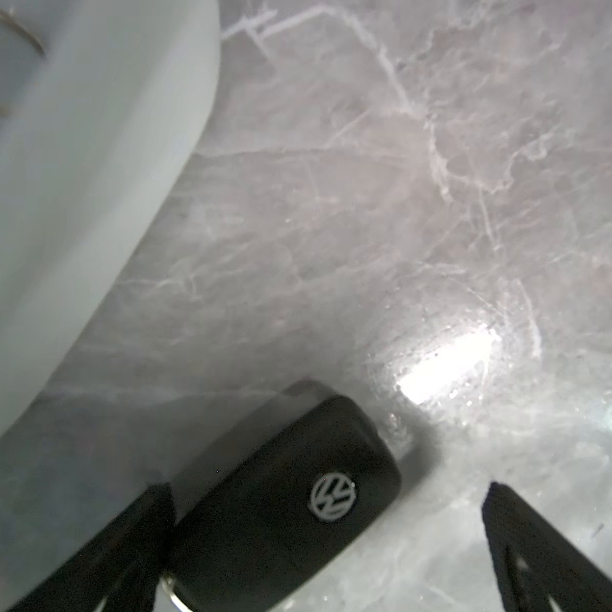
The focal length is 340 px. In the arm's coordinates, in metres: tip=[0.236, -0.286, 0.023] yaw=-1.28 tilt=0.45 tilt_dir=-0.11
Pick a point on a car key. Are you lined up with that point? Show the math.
Car key: at (286, 508)
Where the gripper would land: (336, 501)
Offset right in the picture ≈ -0.014 m
Offset up in the picture ≈ 0.002 m
Picture right, in the arm's axes = (cos(yaw), sin(yaw)) = (cos(-1.28), sin(-1.28)) = (0.287, -0.958)
Picture up, in the arm's axes = (-sin(yaw), cos(yaw)) = (0.958, 0.287)
Move = offset right × picture right + offset up × picture up = -0.014 × (0.287, -0.958) + 0.002 × (0.958, 0.287) = (-0.002, 0.014) m
New position = tip + move = (0.236, -0.286) + (-0.002, 0.014) = (0.234, -0.272) m
Length of the move = √((-0.002)² + 0.014²) = 0.014 m
Lined up (within 0.02 m)? 0.014 < 0.02, so yes
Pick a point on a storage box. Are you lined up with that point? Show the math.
Storage box: at (47, 212)
Where the gripper would land: (336, 501)
Offset right in the picture ≈ -0.071 m
Offset up in the picture ≈ 0.073 m
Picture right, in the arm's axes = (cos(yaw), sin(yaw)) = (cos(-1.28), sin(-1.28)) = (0.287, -0.958)
Picture up, in the arm's axes = (-sin(yaw), cos(yaw)) = (0.958, 0.287)
Move = offset right × picture right + offset up × picture up = -0.071 × (0.287, -0.958) + 0.073 × (0.958, 0.287) = (0.050, 0.089) m
New position = tip + move = (0.236, -0.286) + (0.050, 0.089) = (0.286, -0.197) m
Length of the move = √(0.050² + 0.089²) = 0.102 m
Lined up (within 0.02 m)? 0.102 ≥ 0.02, so no
